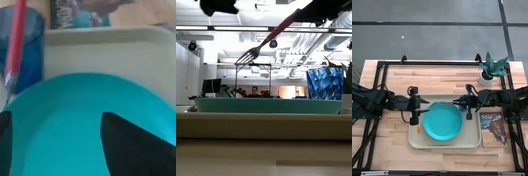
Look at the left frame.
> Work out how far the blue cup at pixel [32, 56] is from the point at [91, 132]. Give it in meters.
The distance separating the blue cup at pixel [32, 56] and the point at [91, 132] is roughly 0.128 m.
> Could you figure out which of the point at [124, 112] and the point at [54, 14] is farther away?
Of the point at [124, 112] and the point at [54, 14], the more remote from the camera is the point at [54, 14].
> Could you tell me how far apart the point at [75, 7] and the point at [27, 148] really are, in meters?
Between the point at [75, 7] and the point at [27, 148], the distance is 0.310 m.
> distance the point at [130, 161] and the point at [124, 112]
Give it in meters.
The 3D distance between the point at [130, 161] and the point at [124, 112] comes to 0.291 m.
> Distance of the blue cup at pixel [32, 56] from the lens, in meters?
The blue cup at pixel [32, 56] sits 0.334 m from the camera.
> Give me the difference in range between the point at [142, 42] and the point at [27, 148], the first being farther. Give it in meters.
The depth gap between the point at [27, 148] and the farther point at [142, 42] is 0.129 m.
